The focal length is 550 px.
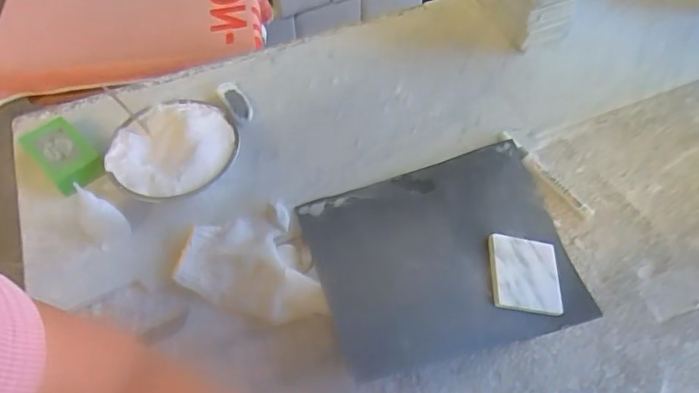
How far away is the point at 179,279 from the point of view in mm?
578

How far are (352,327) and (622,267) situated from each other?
304mm

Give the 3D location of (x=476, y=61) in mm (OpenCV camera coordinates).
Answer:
(179, -191, 773)

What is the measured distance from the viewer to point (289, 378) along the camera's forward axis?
0.536m

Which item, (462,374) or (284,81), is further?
(284,81)

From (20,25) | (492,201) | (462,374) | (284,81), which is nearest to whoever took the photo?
(462,374)

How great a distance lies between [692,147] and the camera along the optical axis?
680mm

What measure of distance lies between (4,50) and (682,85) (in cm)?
116.3

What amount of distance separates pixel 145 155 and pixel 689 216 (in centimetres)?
64.0

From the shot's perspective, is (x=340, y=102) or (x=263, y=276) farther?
(x=340, y=102)

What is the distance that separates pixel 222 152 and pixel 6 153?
1680mm

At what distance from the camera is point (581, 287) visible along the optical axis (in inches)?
23.10

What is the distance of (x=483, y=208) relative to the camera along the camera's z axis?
597 mm

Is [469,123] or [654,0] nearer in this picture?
[469,123]

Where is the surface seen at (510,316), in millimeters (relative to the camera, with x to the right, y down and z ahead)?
(162, 121, 552)

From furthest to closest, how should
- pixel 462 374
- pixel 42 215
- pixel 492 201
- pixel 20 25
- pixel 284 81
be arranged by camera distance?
pixel 20 25
pixel 284 81
pixel 42 215
pixel 492 201
pixel 462 374

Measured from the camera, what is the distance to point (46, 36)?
3.468 ft

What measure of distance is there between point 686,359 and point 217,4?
999 mm

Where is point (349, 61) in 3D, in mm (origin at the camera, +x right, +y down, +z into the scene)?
(-1, -191, 771)

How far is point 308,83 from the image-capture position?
2.429 ft

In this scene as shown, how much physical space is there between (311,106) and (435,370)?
37.5cm

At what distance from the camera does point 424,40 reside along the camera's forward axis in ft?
2.585

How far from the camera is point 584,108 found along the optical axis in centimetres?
71.3
